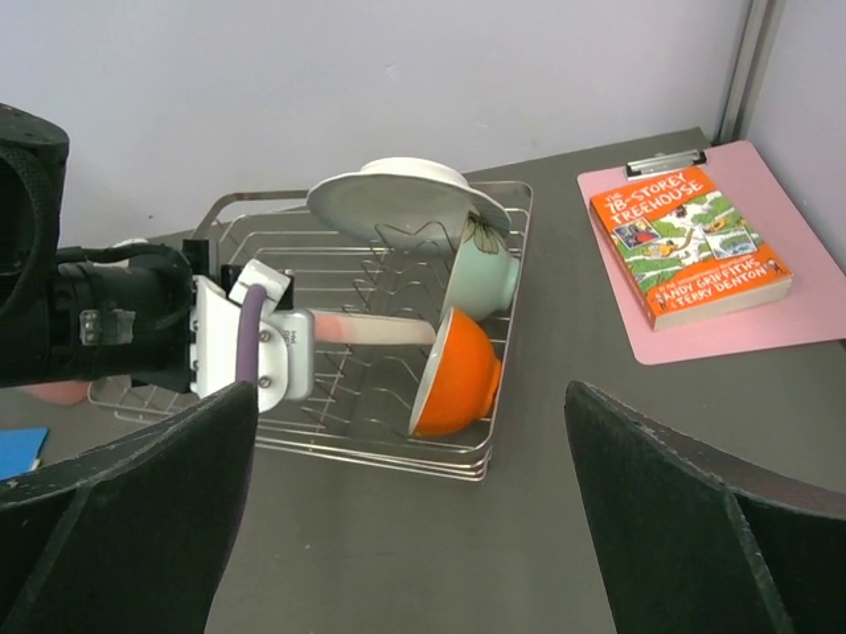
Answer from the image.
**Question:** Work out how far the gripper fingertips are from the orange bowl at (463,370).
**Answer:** 0.271 metres

